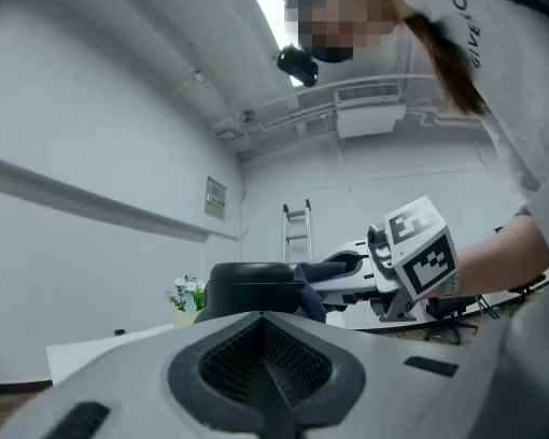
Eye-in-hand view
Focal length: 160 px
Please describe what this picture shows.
A person holds a white device bearing black-and-white square markers near a dark rounded object, seen from a low camera above a gripper in a white-walled room.

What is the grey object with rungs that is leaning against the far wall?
A ladder.

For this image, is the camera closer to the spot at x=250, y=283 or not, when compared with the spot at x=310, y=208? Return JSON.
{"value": true}

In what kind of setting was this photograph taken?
It was taken in an indoor room with white walls and exposed pipes along the ceiling.

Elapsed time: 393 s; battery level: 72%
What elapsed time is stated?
The stated elapsed time is 393 s.

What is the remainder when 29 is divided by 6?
The remainder is 5.

